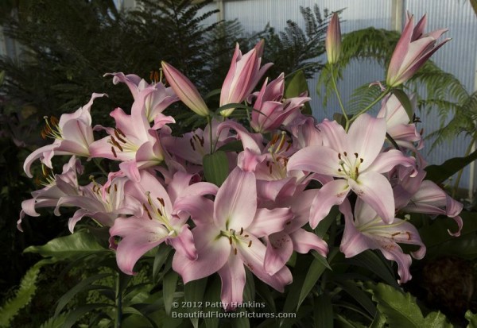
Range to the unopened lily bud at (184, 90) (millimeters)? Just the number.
979
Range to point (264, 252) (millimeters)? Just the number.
908
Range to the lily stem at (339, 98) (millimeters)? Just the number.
1029
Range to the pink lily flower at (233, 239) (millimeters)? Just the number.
921
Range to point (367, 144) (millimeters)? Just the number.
944
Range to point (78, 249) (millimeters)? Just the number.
1412
